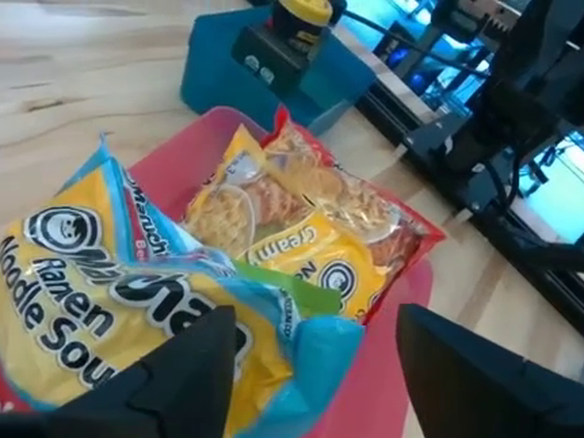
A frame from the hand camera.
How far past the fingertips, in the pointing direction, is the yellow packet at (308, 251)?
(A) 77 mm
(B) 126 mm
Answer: (B) 126 mm
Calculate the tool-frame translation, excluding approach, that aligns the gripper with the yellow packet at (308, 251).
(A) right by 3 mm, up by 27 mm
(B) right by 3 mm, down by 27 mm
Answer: (B) right by 3 mm, down by 27 mm
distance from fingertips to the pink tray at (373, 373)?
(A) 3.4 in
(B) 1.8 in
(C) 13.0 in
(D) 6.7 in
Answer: (D) 6.7 in
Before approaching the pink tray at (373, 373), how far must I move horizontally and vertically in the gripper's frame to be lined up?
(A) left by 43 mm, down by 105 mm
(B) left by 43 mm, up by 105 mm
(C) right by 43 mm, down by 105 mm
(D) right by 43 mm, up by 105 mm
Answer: (C) right by 43 mm, down by 105 mm
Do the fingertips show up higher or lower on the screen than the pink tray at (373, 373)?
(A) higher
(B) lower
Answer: (A) higher
